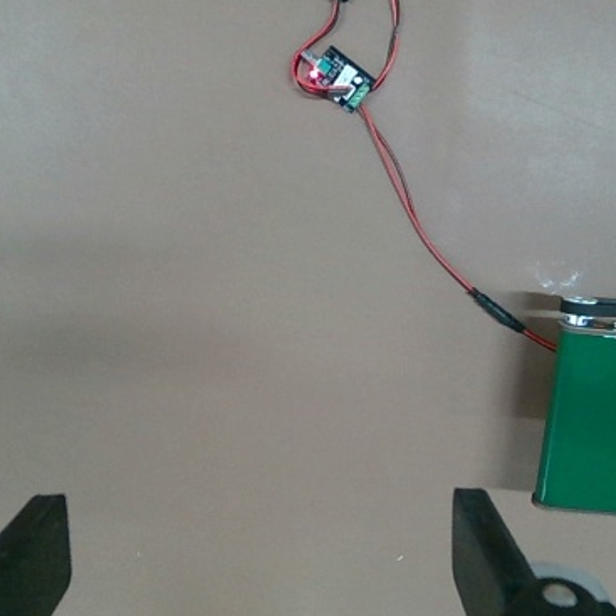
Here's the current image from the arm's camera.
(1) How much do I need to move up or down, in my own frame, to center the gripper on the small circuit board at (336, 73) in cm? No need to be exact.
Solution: 19 centimeters up.
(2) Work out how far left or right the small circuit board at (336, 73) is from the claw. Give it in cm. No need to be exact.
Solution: 4 centimeters to the right.
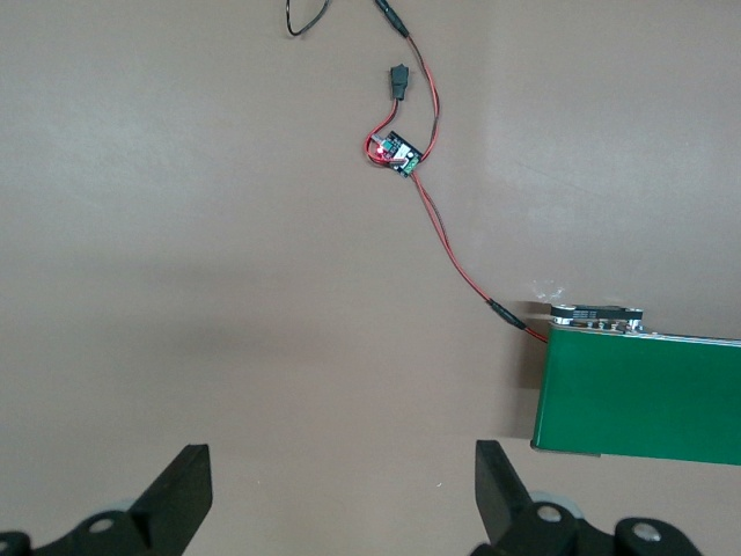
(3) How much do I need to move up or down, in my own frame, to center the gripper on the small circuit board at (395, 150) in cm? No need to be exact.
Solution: 19 centimeters up.
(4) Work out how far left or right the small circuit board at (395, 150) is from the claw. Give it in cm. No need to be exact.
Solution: 4 centimeters to the right.
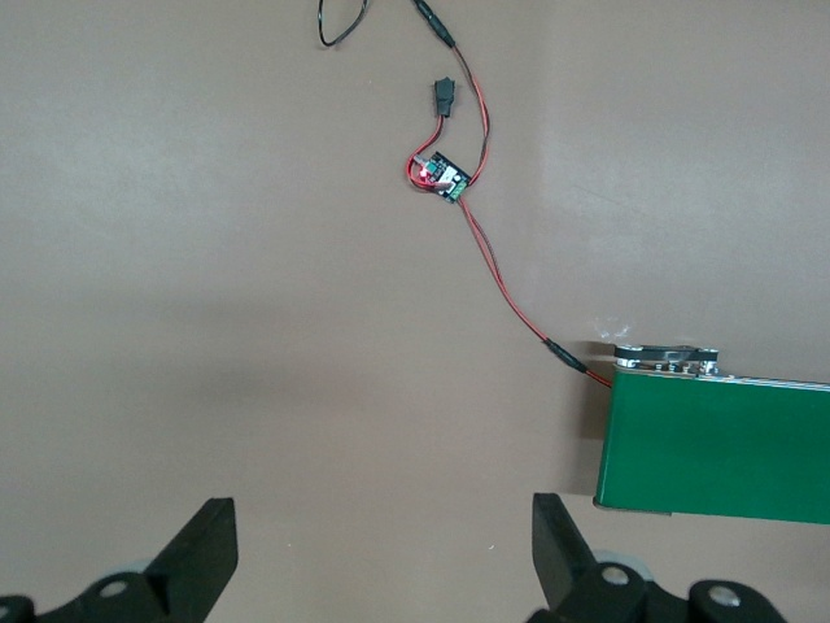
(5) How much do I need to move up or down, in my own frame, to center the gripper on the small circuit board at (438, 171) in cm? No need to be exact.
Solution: 19 centimeters up.
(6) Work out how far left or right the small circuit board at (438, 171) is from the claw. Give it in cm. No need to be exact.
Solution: 3 centimeters to the right.
